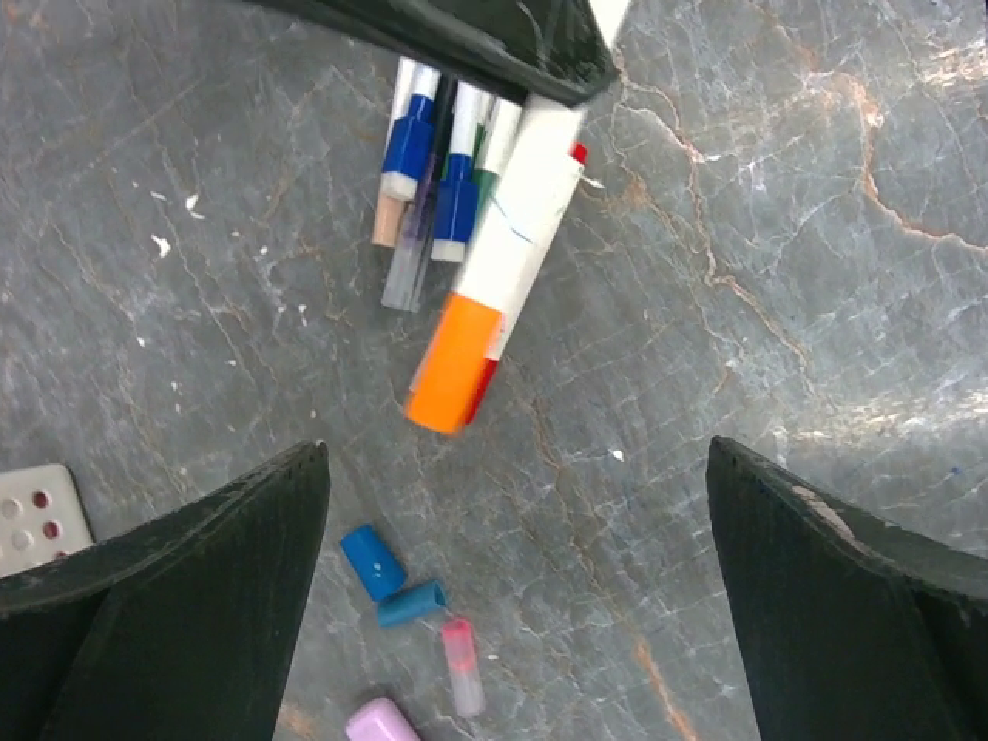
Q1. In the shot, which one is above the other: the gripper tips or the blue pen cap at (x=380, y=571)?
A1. The gripper tips

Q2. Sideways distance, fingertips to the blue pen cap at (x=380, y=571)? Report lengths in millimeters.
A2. 60 millimeters to the left

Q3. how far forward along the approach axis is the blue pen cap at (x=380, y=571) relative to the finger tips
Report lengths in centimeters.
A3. Approximately 3.6 centimeters

